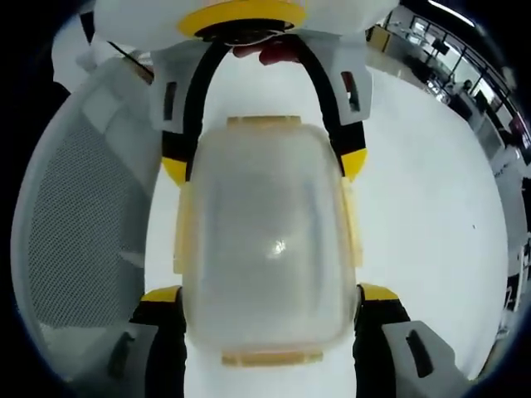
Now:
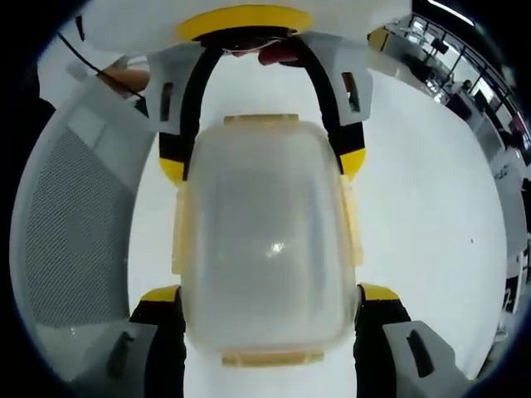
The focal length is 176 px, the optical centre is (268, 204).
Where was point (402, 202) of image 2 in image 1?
[409, 185]
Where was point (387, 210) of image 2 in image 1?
[396, 190]
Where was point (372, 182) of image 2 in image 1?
[383, 166]
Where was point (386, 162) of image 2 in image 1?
[393, 150]
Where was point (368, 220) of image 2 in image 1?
[381, 198]
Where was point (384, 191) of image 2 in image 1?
[393, 174]
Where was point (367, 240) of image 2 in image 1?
[381, 215]
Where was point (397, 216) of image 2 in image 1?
[406, 197]
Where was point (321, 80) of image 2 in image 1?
on the gripper
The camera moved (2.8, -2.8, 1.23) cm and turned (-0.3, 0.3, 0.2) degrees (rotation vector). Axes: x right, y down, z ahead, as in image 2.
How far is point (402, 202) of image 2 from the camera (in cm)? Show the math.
In image 1: (409, 185)
Lens distortion: too large to triangulate
Estimated depth ≈ 19.1 cm
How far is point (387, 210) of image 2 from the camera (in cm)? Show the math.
In image 1: (396, 190)
Lens distortion: too large to triangulate
Estimated depth ≈ 18.7 cm
